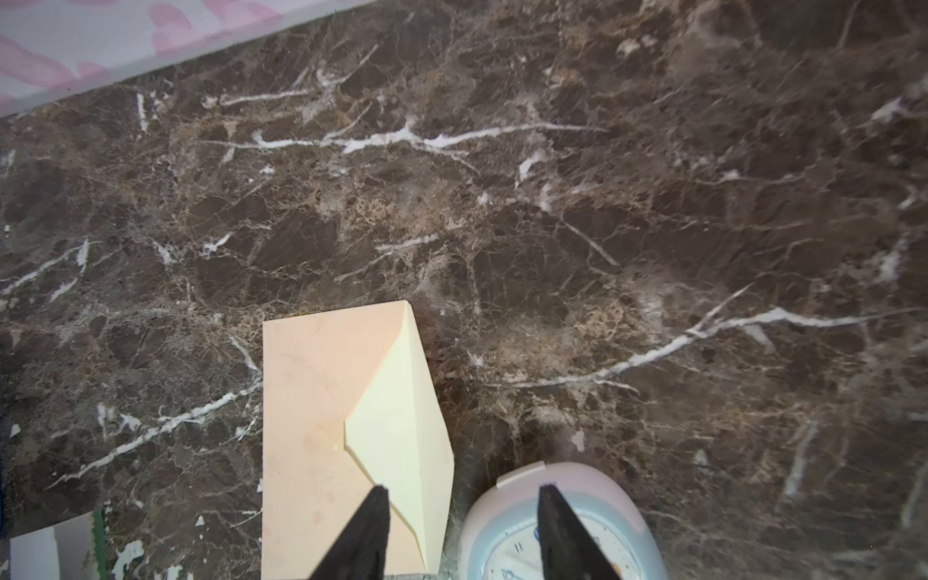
Query: is the peach envelope near [310, 426] left of my fingertips?
Result: yes
Query: Quick one: left or right to line the gripper up with the round white-and-blue clock near [510, 560]?
Result: right
Query: On screen, is the peach envelope near [310, 426] positioned down or up compared with the round white-and-blue clock near [510, 560]?
Result: up
Query: With a forward move of 2 in, do the fingertips end up beyond where they'd be level with the round white-and-blue clock near [510, 560]?
Result: yes
